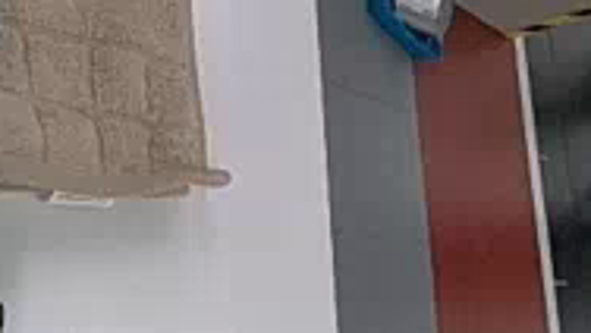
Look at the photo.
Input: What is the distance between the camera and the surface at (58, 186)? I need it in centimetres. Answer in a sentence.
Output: In this image, the depth of the surface at (58, 186) is roughly 25.1 centimeters.
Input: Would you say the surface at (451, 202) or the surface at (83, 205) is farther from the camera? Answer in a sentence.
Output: From the camera's viewpoint, the farther of the surface at (451, 202) and the surface at (83, 205) is the surface at (451, 202).
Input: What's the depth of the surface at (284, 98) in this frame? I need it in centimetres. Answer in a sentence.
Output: The surface at (284, 98) lies at roughly 38.2 centimeters from the camera.
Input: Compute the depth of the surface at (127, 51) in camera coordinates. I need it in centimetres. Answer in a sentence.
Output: The surface at (127, 51) appears at a camera distance of 30.2 centimeters.
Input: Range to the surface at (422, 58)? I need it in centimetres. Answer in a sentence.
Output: From the viewpoint of this photo, the surface at (422, 58) is 218.6 centimeters away.
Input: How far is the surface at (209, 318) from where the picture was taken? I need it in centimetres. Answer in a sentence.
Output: From the lens, the surface at (209, 318) is about 31.2 centimeters away.
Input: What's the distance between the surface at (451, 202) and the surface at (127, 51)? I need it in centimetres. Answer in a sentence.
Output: The Euclidean distance from the surface at (451, 202) to the surface at (127, 51) measures 202.7 centimeters.
